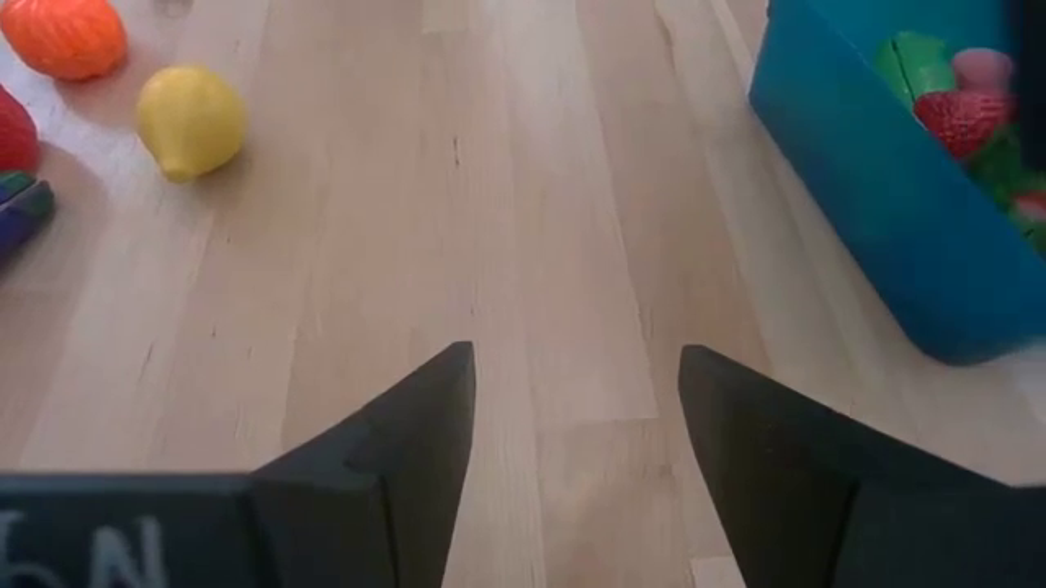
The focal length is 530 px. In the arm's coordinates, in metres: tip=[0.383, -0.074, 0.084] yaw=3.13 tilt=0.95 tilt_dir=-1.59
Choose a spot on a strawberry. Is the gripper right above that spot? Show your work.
Strawberry: at (960, 115)
Spot straight below the gripper: (548, 491)
Gap right in the picture ≈ 0.170 m
Gap up in the picture ≈ 0.135 m
Picture right, in the arm's axes = (cos(yaw), sin(yaw)) = (cos(3.13), sin(3.13)) = (-1.000, 0.012)
Picture up, in the arm's axes = (-sin(yaw), cos(yaw)) = (-0.012, -1.000)
Move = gap right · picture right + gap up · picture up = 0.170 · (-1.000, 0.012) + 0.135 · (-0.012, -1.000) = (-0.172, -0.133) m
Goal = tip + move = (0.383, -0.074) + (-0.172, -0.133) = (0.211, -0.207) m
Distance to move = √((-0.172)² + (-0.133)²) = 0.217 m
Lined up (within 0.02 m)? 0.217 ≥ 0.02, so no
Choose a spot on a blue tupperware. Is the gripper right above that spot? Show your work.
Blue tupperware: at (953, 268)
Spot straight below the gripper: (548, 491)
Gap right in the picture ≈ 0.149 m
Gap up in the picture ≈ 0.070 m
Picture right, in the arm's axes = (cos(yaw), sin(yaw)) = (cos(3.13), sin(3.13)) = (-1.000, 0.012)
Picture up, in the arm's axes = (-sin(yaw), cos(yaw)) = (-0.012, -1.000)
Move = gap right · picture right + gap up · picture up = 0.149 · (-1.000, 0.012) + 0.070 · (-0.012, -1.000) = (-0.150, -0.068) m
Goal = tip + move = (0.383, -0.074) + (-0.150, -0.068) = (0.233, -0.142) m
Distance to move = √((-0.150)² + (-0.068)²) = 0.165 m
Lined up (within 0.02 m)? 0.165 ≥ 0.02, so no
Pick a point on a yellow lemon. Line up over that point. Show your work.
Yellow lemon: at (190, 105)
Spot straight below the gripper: (548, 491)
Gap right in the picture ≈ -0.156 m
Gap up in the picture ≈ 0.152 m
Picture right, in the arm's axes = (cos(yaw), sin(yaw)) = (cos(3.13), sin(3.13)) = (-1.000, 0.012)
Picture up, in the arm's axes = (-sin(yaw), cos(yaw)) = (-0.012, -1.000)
Move = gap right · picture right + gap up · picture up = -0.156 · (-1.000, 0.012) + 0.152 · (-0.012, -1.000) = (0.154, -0.154) m
Goal = tip + move = (0.383, -0.074) + (0.154, -0.154) = (0.537, -0.228) m
Distance to move = √(0.154² + (-0.154)²) = 0.218 m
Lined up before the move (within 0.02 m)? 0.218 ≥ 0.02, so no
